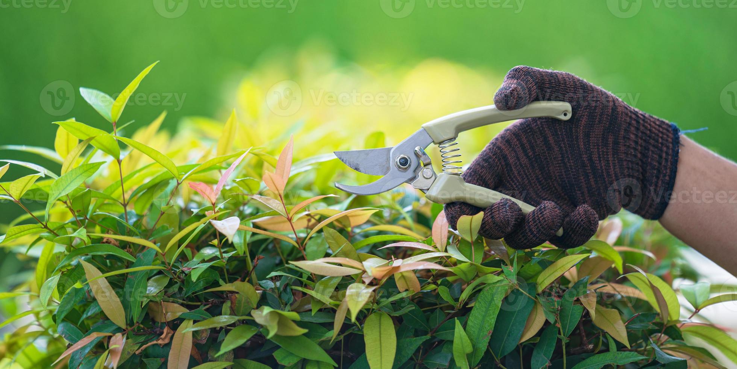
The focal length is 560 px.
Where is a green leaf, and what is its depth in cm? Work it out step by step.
Pixel: (484, 319)
Edge pixels: (469, 365), (495, 282)
Apparent size = sqrt((495 - 469)^2 + (365 - 282)^2) = 87 px
Real size: about 5.6 cm
Distance = focal length * real size / apparent size = 560 * 5.6 / 87 = 36.0 cm
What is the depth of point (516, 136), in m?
0.475
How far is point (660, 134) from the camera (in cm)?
48.8
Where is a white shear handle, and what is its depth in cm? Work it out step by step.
Pixel: (492, 117)
Edge pixels: (423, 128), (570, 105)
Apparent size = sqrt((570 - 423)^2 + (128 - 105)^2) = 149 px
Real size: about 11.6 cm
Distance = focal length * real size / apparent size = 560 * 11.6 / 149 = 43.6 cm
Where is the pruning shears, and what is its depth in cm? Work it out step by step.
Pixel: (443, 136)
Edge pixels: (337, 185), (569, 116)
Apparent size = sqrt((569 - 337)^2 + (185 - 116)^2) = 242 px
Real size: about 18.8 cm
Distance = focal length * real size / apparent size = 560 * 18.8 / 242 = 43.5 cm
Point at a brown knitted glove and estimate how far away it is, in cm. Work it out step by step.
Pixel: (571, 162)
Edge pixels: (445, 208), (677, 139)
Apparent size = sqrt((677 - 445)^2 + (208 - 139)^2) = 242 px
Real size: about 20.7 cm
Distance = focal length * real size / apparent size = 560 * 20.7 / 242 = 47.9 cm
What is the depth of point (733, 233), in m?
0.482
